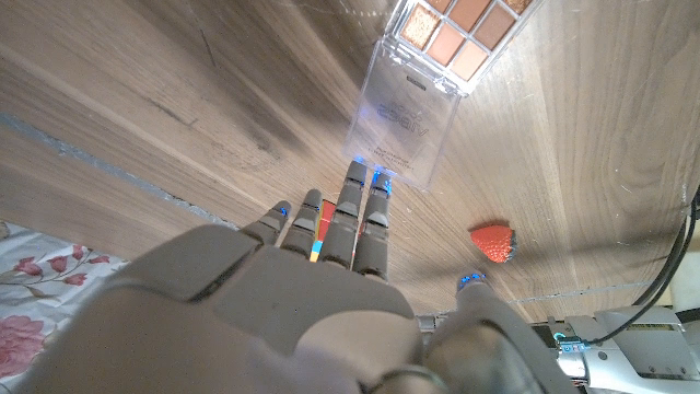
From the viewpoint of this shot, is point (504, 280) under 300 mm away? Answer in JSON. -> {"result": false}
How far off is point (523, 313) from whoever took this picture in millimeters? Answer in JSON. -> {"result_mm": 613}
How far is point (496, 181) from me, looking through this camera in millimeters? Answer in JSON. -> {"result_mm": 248}
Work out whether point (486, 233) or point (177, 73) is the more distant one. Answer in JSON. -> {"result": "point (486, 233)"}
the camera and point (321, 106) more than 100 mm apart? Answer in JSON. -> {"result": true}
